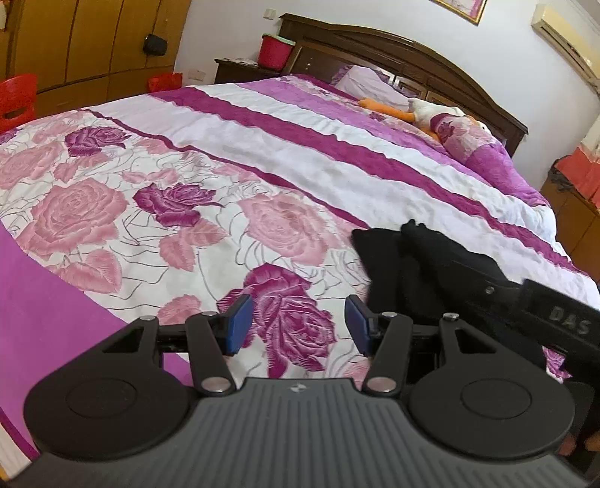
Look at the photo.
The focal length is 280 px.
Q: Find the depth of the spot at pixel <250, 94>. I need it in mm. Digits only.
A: 890
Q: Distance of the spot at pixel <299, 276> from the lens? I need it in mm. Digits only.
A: 248
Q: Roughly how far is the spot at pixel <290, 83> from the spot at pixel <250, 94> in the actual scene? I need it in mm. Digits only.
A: 561
